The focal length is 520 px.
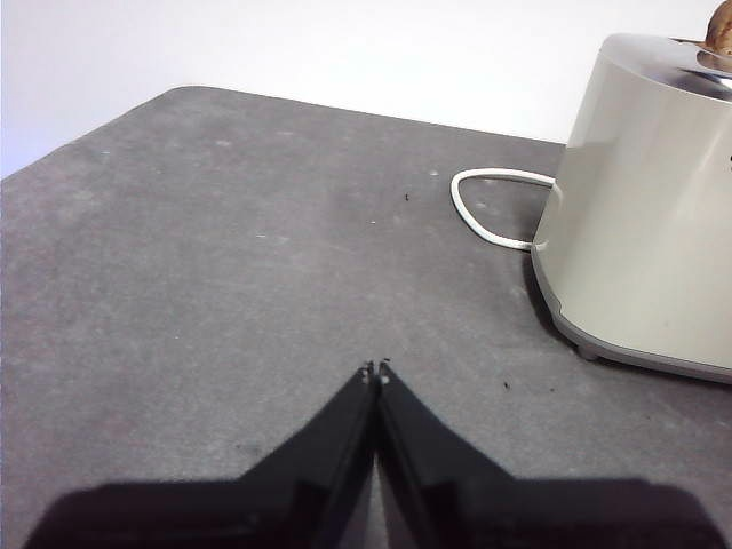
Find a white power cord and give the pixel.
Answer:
[461,207]

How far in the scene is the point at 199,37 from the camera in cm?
70.0

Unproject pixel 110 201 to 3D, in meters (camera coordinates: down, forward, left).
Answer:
(-0.060, 0.427, 0.216)

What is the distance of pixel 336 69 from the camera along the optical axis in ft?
2.36

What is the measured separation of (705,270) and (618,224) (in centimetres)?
5.0

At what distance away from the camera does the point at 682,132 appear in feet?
0.83

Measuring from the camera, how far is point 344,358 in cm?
31.0

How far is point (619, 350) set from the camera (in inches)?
12.43

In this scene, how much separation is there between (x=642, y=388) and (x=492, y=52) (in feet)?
1.73

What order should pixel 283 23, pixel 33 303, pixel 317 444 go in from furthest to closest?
pixel 283 23 > pixel 33 303 > pixel 317 444

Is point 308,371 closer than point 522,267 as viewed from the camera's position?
Yes

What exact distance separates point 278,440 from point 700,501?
210 millimetres

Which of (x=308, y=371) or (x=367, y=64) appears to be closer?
(x=308, y=371)

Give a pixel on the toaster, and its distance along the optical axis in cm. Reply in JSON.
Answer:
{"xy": [652, 206], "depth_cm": 27.5}

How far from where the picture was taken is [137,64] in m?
0.72

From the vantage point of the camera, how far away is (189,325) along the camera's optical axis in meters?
0.32

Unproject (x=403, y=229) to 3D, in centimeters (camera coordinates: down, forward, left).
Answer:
(-4.1, 45.8, -2.5)

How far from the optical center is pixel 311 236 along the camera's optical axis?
0.43 metres

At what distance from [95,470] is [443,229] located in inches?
12.93
